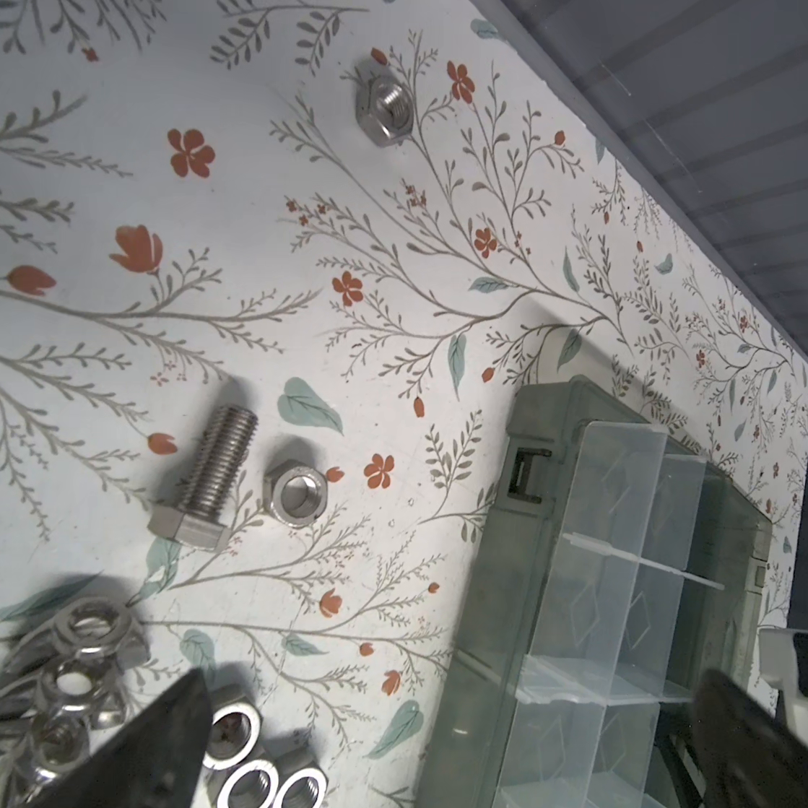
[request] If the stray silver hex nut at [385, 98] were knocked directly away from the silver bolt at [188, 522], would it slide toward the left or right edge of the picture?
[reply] Right
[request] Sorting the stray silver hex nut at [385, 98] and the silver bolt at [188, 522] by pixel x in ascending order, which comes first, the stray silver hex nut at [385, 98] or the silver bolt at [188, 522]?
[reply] The silver bolt
